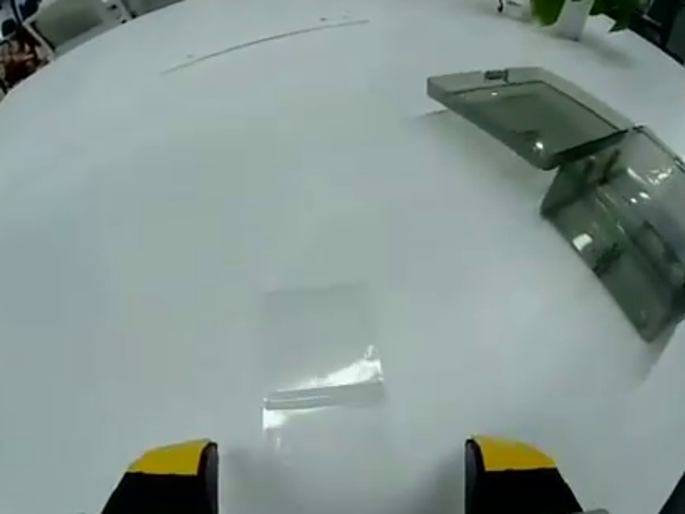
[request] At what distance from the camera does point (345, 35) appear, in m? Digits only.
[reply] 0.374
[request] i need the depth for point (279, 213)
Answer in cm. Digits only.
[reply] 19.3
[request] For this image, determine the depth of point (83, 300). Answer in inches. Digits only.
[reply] 6.3
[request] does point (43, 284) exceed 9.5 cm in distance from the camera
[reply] yes
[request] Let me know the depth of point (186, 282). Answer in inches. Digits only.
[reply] 6.6
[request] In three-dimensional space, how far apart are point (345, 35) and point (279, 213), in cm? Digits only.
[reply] 31.3
